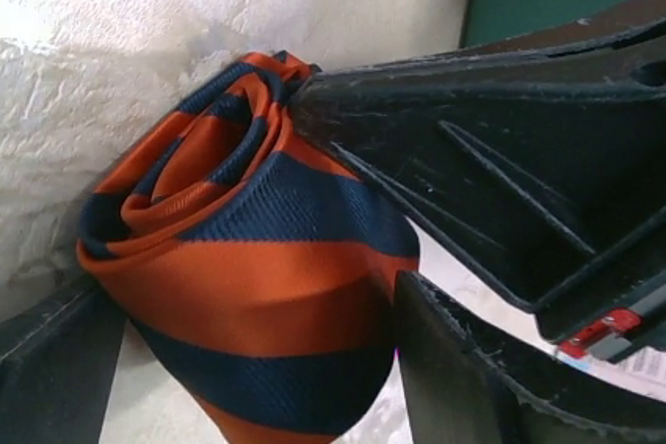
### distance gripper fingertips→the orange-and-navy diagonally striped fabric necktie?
2.3 cm

